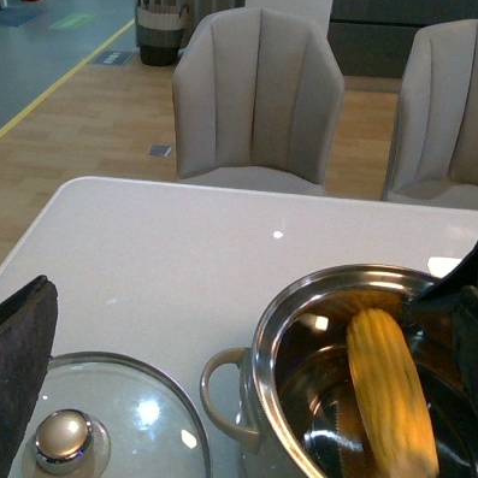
<question>how far is the lid seen at (95, 430) off the gripper centerline, left or right?
[1] 10 centimeters left
[2] 10 centimeters right</question>
<answer>[1]</answer>
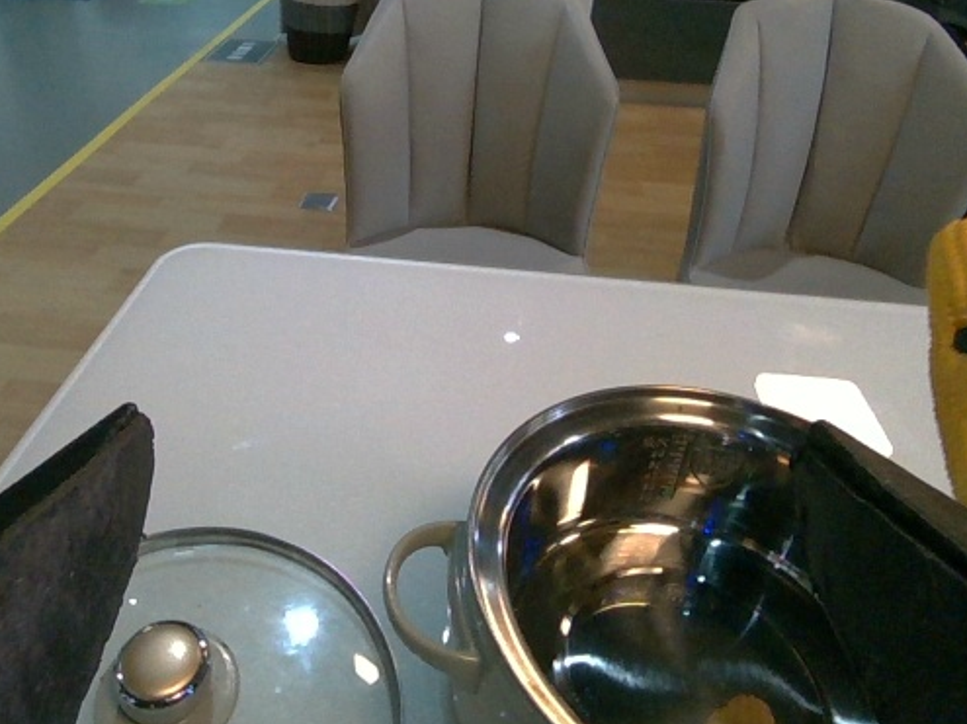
<question>how far is the lid seen at (233, 654) off the gripper centerline, left or right?
[1] 10 centimeters right
[2] 10 centimeters left</question>
<answer>[2]</answer>
